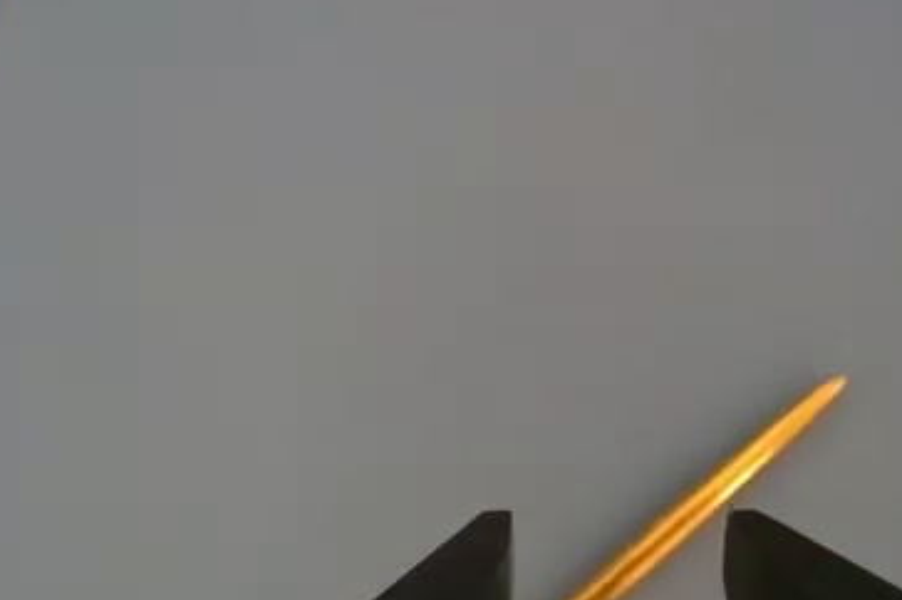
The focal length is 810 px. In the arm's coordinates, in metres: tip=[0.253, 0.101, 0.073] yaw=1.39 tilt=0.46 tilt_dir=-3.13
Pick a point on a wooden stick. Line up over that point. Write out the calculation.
Wooden stick: pixel (672, 531)
Going straight down, the gripper lands at: (620, 517)
Gap right in the picture ≈ 0.013 m
Gap up in the picture ≈ -0.003 m
Picture right, in the arm's axes = (cos(yaw), sin(yaw)) = (cos(1.39), sin(1.39)) = (0.180, 0.984)
Picture up, in the arm's axes = (-sin(yaw), cos(yaw)) = (-0.984, 0.180)
Move = gap right × picture right + gap up × picture up = 0.013 × (0.180, 0.984) + (-0.003) × (-0.984, 0.180) = (0.005, 0.012) m
Goal = tip + move = (0.253, 0.101) + (0.005, 0.012) = (0.258, 0.113) m
Length of the move = √(0.005² + 0.012²) = 0.013 m
Lined up before the move (within 0.02 m)? 0.013 < 0.02, so yes
